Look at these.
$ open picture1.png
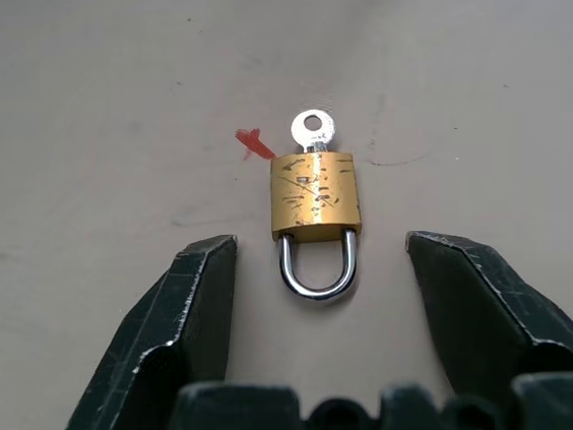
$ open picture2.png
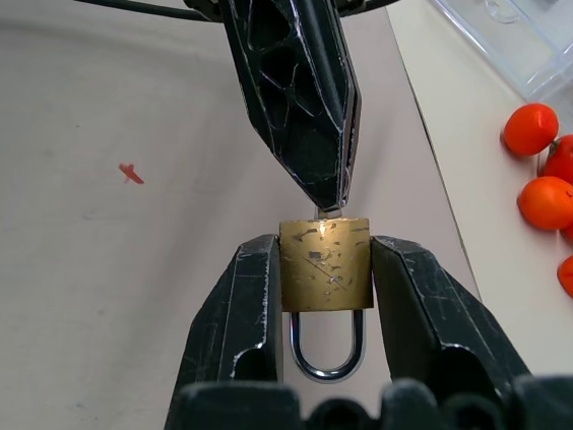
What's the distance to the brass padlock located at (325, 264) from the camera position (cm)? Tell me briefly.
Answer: Roughly 10.1 cm.
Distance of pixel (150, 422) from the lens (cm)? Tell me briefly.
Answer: 17.0 cm or so.
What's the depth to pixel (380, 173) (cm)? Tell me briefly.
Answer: I'd say 27.5 cm.
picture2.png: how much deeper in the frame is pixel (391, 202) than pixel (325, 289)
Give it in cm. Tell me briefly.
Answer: The gap is 16.8 cm.
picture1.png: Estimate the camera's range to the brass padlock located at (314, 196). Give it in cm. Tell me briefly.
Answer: Approximately 10.3 cm.
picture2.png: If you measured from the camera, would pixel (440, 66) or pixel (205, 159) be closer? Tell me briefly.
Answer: Pixel (205, 159), it seems.
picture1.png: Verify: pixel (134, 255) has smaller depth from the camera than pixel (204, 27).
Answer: yes
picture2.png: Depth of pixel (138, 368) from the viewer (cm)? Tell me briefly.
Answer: That's 17.6 cm.
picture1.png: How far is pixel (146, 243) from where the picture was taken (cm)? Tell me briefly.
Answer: Approximately 11.1 cm.
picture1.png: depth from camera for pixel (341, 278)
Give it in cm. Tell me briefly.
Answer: About 9.8 cm.
